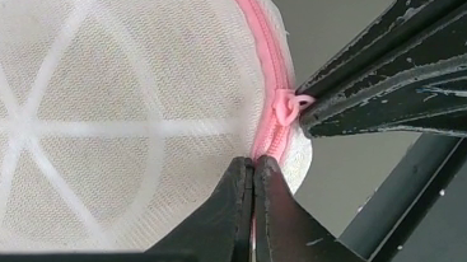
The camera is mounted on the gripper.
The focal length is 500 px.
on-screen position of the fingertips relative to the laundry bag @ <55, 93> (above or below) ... Below
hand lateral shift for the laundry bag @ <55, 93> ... Left: 6.1 centimetres
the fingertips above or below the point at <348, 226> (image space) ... Above
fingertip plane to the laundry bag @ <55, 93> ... 1.8 centimetres
